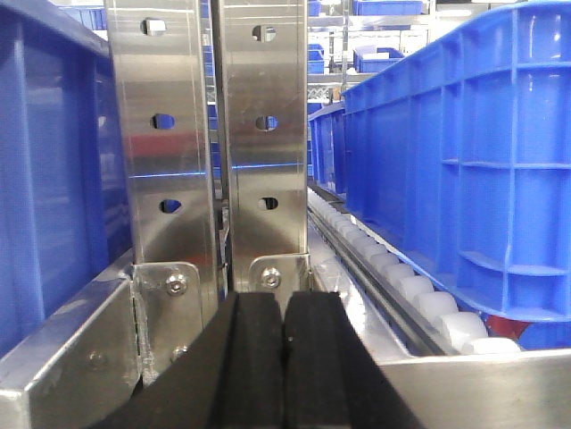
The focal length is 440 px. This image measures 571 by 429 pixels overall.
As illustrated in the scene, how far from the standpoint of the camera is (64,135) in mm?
251

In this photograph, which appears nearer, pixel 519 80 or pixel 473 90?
pixel 519 80

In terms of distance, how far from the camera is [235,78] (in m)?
0.244

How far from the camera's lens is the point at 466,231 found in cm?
26.0

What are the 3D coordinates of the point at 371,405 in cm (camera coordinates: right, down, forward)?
(1.5, 3.4, 7.0)

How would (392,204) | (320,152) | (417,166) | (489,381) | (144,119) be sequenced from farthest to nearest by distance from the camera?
1. (320,152)
2. (392,204)
3. (417,166)
4. (144,119)
5. (489,381)

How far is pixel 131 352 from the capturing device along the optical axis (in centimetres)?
26.0

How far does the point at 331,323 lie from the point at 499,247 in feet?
0.620

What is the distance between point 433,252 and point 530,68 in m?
0.153

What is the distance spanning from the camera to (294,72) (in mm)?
246

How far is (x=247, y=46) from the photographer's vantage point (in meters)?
0.240

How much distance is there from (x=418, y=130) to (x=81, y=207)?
0.776ft

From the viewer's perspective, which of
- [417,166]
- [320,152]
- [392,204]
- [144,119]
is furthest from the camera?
[320,152]

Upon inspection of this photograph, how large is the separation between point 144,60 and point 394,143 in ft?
0.745

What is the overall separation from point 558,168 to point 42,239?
27.0 centimetres

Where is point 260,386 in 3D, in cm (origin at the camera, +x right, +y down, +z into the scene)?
(-0.3, 3.4, 7.7)

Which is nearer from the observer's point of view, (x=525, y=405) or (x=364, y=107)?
(x=525, y=405)

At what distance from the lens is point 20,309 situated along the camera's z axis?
0.229 m

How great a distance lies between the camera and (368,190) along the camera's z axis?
0.496 m

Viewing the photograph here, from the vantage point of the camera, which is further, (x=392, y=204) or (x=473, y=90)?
(x=392, y=204)

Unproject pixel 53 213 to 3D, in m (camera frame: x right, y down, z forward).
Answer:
(-0.122, 0.011, 0.244)

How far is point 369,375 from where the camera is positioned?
7.8 centimetres
